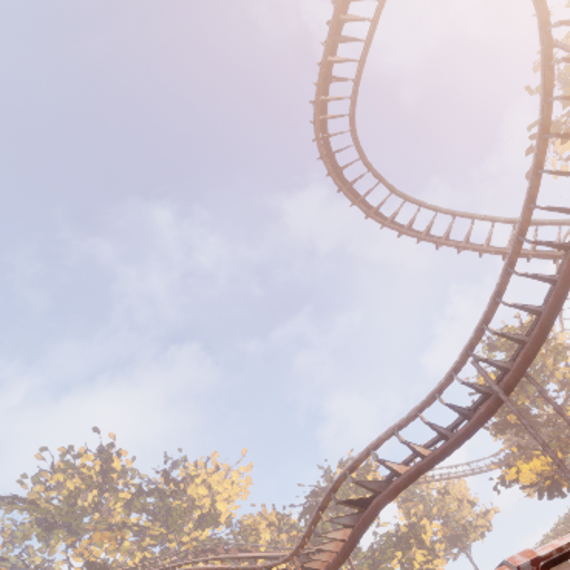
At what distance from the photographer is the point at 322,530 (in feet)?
161

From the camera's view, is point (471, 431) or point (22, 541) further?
point (22, 541)

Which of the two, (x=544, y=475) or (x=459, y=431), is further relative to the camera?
(x=544, y=475)

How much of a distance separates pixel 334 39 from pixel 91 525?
5586 centimetres

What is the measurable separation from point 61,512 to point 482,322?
193 feet

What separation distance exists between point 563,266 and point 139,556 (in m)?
56.3

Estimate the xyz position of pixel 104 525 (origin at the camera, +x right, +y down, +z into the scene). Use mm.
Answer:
(-18780, 25015, 52879)

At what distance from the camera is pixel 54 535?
56.4m

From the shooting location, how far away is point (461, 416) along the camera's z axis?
1521 cm

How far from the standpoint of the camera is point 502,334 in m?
12.8

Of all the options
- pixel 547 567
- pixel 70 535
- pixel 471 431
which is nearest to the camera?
pixel 547 567

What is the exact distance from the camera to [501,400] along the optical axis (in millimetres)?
13324

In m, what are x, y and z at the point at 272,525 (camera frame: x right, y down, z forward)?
(-1.40, 28.45, 59.83)

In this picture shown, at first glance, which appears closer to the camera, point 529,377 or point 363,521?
point 529,377

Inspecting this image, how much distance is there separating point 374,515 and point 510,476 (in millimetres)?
18262

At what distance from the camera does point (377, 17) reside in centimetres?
1961

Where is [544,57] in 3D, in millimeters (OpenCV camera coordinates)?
(6010, -5262, 11136)

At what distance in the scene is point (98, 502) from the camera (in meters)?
61.8

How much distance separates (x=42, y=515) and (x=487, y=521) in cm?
5106

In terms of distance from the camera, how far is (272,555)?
22.1 m

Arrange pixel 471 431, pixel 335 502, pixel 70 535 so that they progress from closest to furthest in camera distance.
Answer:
1. pixel 471 431
2. pixel 335 502
3. pixel 70 535

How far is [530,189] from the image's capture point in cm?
1180

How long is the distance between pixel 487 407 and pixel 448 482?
168ft
